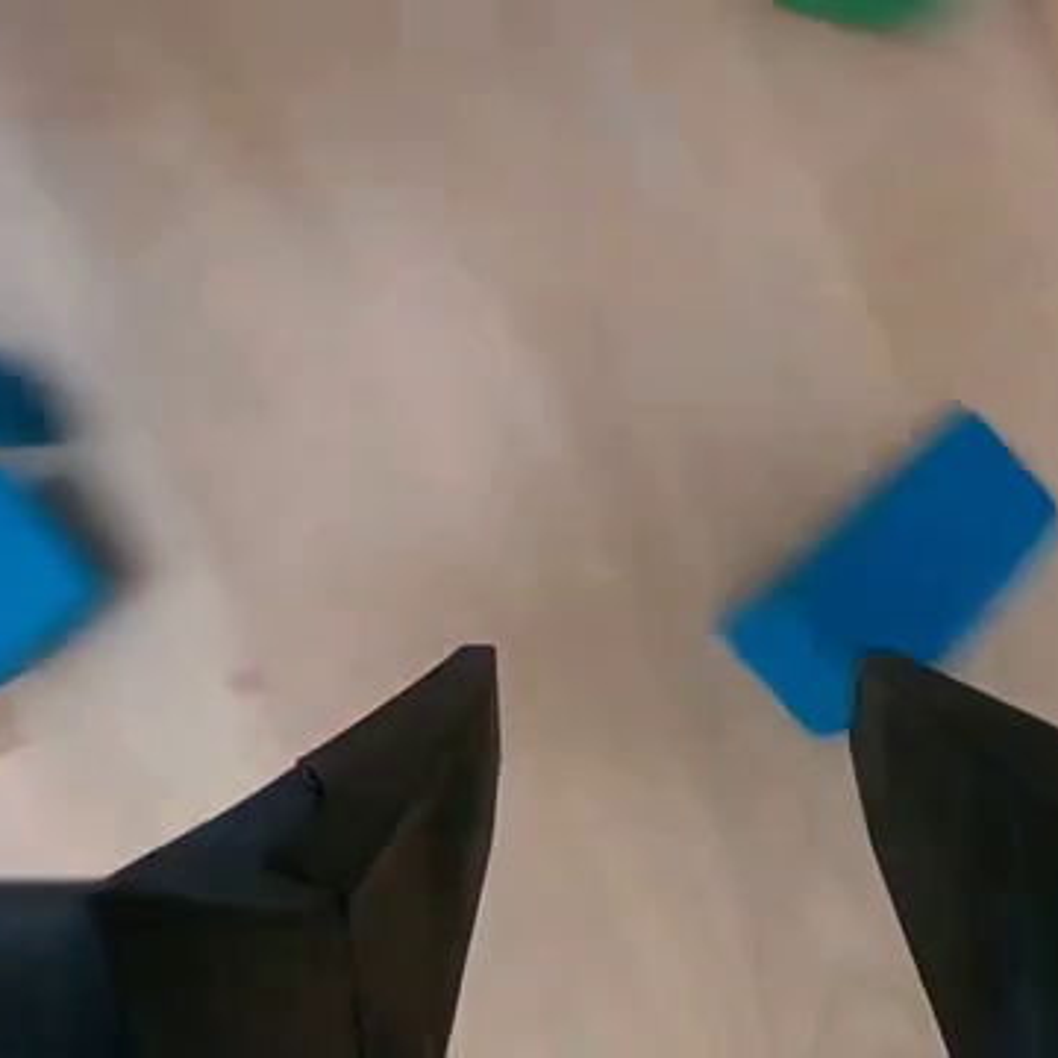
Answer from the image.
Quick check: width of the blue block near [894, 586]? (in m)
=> 0.029 metres.
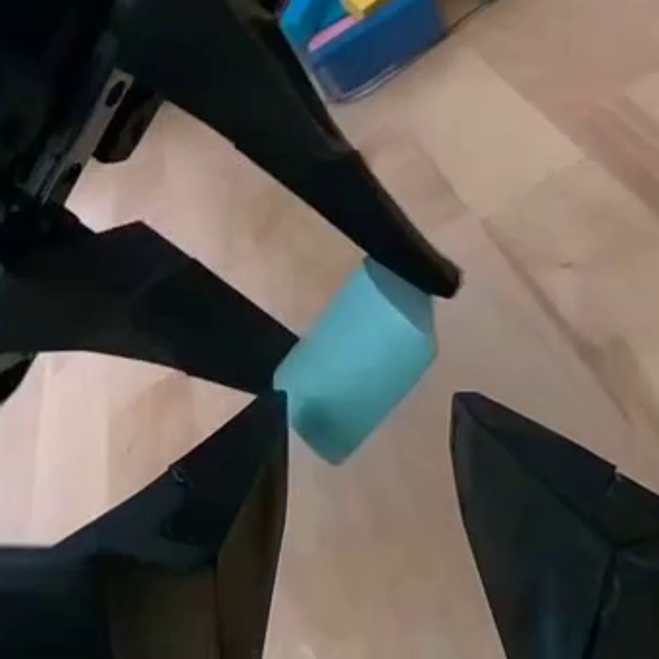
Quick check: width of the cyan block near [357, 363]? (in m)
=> 0.022 metres.
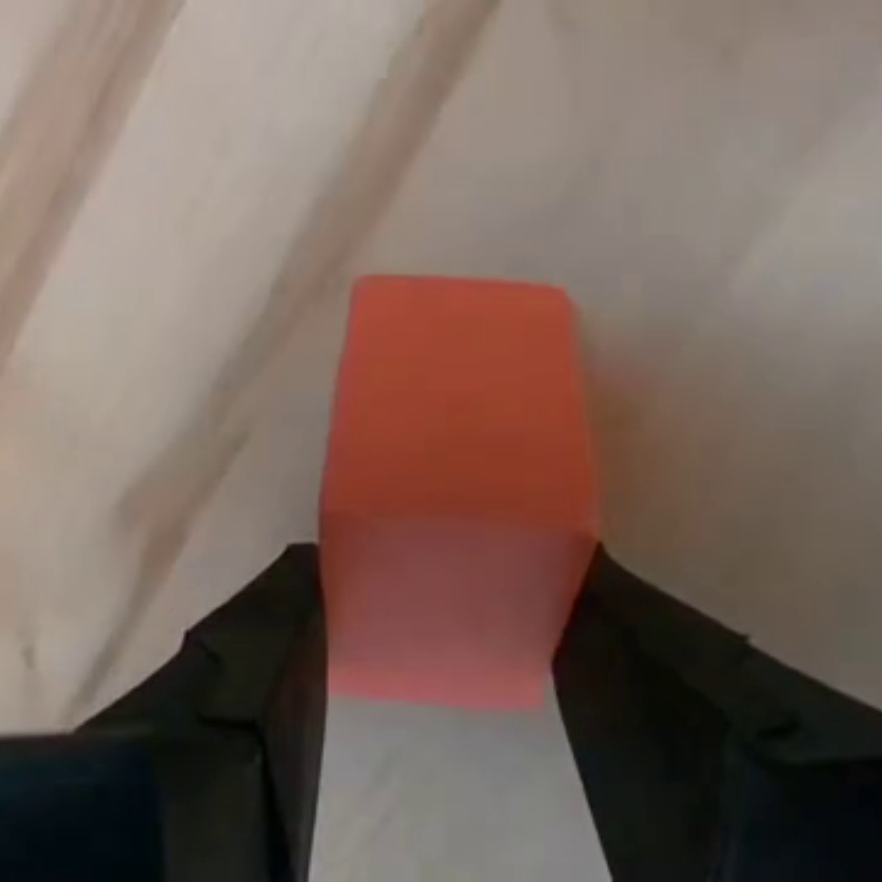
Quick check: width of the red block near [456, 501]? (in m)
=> 0.029 metres.
